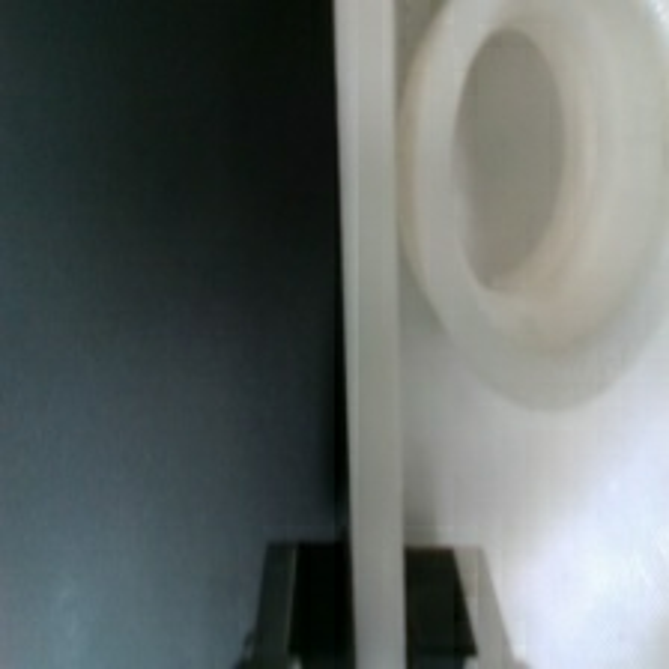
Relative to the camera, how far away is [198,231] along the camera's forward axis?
10.0cm

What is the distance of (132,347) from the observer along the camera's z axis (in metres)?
0.10

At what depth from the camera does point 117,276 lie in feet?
0.33

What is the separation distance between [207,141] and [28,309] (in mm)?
44

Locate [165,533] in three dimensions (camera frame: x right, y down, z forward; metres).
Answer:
(-0.039, 0.026, 0.107)

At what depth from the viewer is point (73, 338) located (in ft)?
0.34

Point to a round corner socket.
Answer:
[554, 180]

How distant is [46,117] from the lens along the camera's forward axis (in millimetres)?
97

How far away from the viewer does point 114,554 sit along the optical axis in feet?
0.35

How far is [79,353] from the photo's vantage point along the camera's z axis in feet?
0.34

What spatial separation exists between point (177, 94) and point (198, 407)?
3.8cm

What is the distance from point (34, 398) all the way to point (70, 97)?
0.123 feet

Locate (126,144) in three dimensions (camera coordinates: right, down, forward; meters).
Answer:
(-0.044, -0.021, 0.098)

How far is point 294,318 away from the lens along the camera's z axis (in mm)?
110

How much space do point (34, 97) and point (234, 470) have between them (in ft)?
0.20
